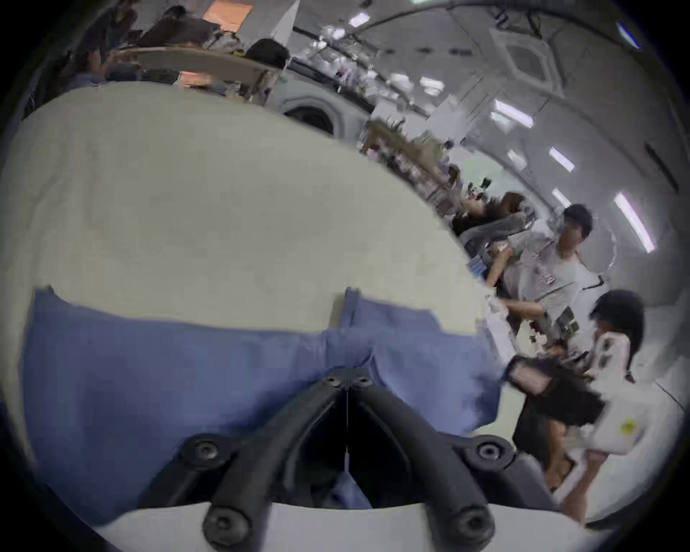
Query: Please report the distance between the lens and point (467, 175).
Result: 4090 millimetres
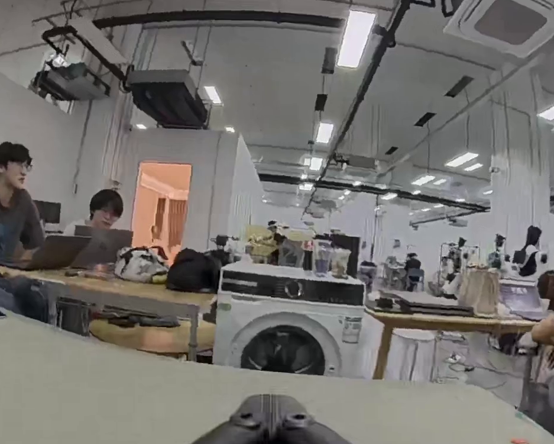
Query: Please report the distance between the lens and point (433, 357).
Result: 2110 millimetres
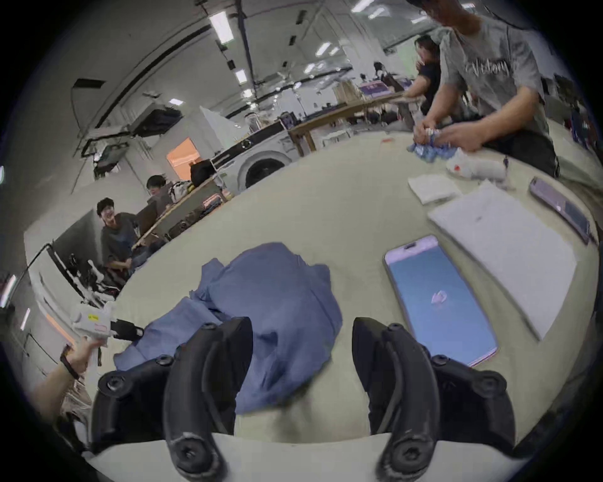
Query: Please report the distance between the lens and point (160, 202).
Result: 1293 millimetres
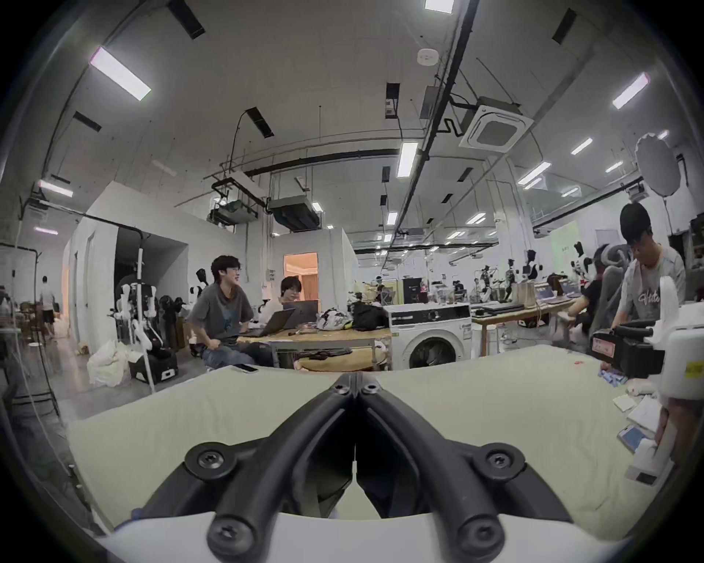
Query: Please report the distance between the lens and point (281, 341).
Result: 1220 millimetres
